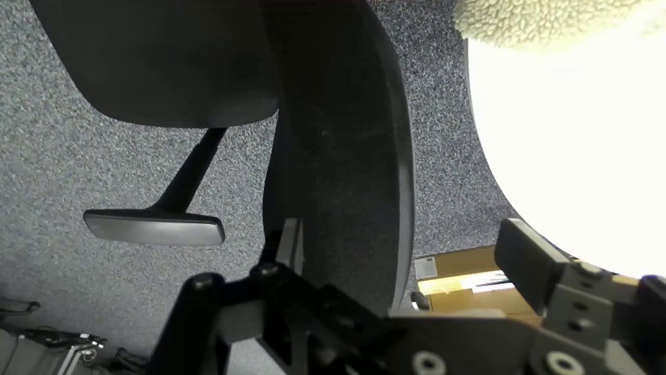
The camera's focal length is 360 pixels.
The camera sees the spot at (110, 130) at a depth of 1398 mm.
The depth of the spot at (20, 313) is 2611 mm.
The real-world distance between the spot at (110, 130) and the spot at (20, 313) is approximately 2176 mm.
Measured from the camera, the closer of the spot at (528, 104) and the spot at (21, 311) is the spot at (528, 104).
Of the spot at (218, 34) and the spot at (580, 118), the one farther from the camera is the spot at (218, 34).
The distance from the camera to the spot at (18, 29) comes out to 1121 mm.
